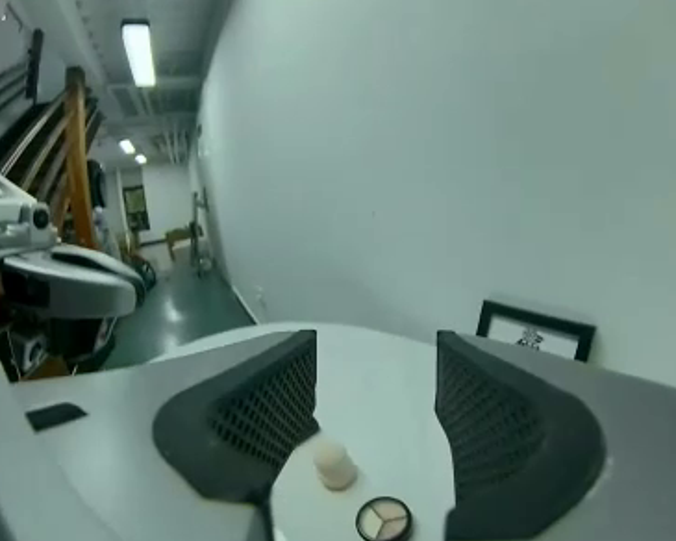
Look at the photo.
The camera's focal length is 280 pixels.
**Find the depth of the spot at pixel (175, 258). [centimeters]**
383.5 centimetres.

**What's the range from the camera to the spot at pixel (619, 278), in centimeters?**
21.6 centimetres.

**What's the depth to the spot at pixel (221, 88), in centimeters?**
157.0 centimetres.

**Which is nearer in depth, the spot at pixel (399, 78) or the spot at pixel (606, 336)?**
The spot at pixel (606, 336).

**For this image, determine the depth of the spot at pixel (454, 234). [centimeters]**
39.5 centimetres.

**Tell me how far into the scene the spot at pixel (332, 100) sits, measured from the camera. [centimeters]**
56.3 centimetres.

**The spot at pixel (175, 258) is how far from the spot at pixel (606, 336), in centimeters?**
445.5 centimetres.

